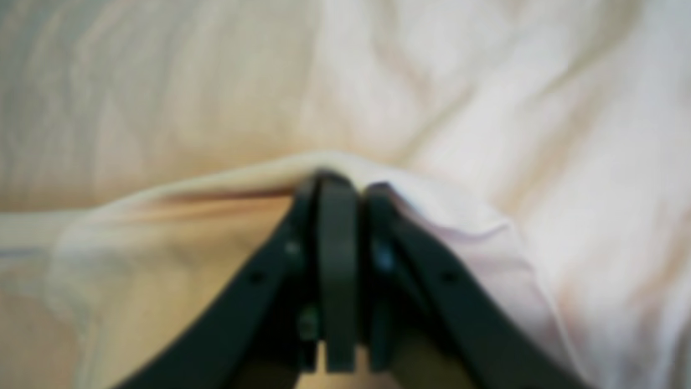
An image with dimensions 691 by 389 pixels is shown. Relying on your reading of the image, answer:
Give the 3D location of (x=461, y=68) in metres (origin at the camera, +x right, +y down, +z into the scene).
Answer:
(0.041, -0.044, 0.164)

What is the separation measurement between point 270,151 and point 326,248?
115 millimetres

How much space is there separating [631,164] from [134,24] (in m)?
0.258

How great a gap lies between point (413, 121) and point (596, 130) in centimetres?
5.9

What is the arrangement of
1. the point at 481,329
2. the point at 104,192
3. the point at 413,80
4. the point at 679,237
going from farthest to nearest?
the point at 104,192
the point at 413,80
the point at 679,237
the point at 481,329

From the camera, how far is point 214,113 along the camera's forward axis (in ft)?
0.729

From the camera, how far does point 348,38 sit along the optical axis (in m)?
0.189

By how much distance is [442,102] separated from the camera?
0.538ft

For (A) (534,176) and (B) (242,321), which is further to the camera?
(A) (534,176)

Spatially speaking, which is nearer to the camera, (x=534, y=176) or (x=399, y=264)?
(x=399, y=264)

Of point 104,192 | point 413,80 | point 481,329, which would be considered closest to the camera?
point 481,329

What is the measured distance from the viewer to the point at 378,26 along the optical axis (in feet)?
0.604

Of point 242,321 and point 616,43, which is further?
point 616,43

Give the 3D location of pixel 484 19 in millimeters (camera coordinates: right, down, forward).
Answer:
(49, -61, 166)

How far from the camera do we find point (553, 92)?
0.147 metres

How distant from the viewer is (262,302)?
0.077 meters

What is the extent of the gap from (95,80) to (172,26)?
0.061 m

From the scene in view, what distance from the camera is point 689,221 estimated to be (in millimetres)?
121

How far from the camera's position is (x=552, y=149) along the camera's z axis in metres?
0.142

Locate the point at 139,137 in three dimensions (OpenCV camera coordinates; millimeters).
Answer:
(-107, -29, 245)

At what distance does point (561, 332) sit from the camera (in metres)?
0.125

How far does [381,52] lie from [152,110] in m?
0.131

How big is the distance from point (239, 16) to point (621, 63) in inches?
6.48
